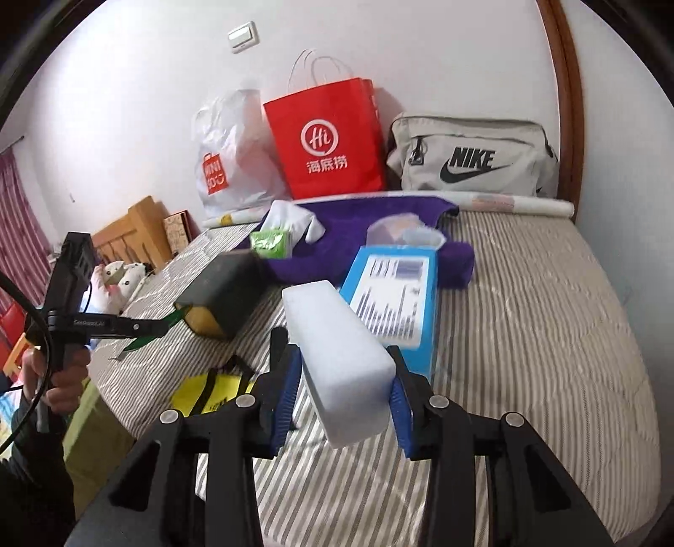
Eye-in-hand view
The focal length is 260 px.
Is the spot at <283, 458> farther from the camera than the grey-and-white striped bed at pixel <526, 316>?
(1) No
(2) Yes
(1)
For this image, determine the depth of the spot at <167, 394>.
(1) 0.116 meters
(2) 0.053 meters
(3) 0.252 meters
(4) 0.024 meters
(3)
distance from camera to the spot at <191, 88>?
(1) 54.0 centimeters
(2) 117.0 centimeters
(1)
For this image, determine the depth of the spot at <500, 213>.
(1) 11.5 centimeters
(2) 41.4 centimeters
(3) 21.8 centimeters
(2)
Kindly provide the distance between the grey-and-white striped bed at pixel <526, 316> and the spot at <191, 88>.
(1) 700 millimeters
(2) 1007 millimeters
(2)
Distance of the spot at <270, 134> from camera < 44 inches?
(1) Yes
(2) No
(1)
